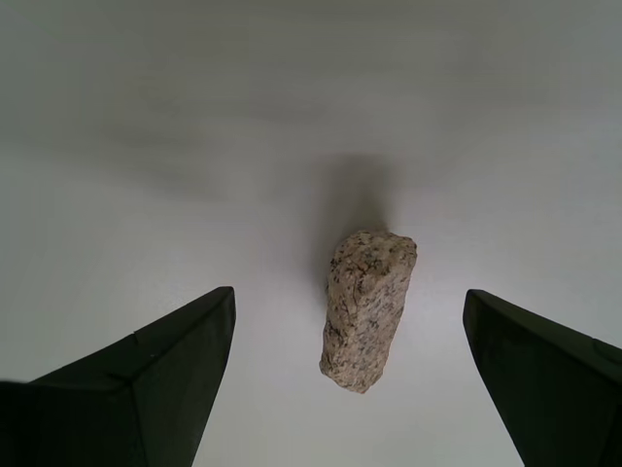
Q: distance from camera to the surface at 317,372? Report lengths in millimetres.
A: I'd estimate 168 mm.
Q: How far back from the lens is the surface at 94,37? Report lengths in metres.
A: Approximately 0.111 m.
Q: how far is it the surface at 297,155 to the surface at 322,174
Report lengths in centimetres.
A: Best guess: 1.1 cm.
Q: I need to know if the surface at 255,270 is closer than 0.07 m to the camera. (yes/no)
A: No
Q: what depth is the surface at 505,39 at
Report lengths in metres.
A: Maybe 0.123 m.
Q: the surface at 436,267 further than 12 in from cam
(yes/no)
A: No
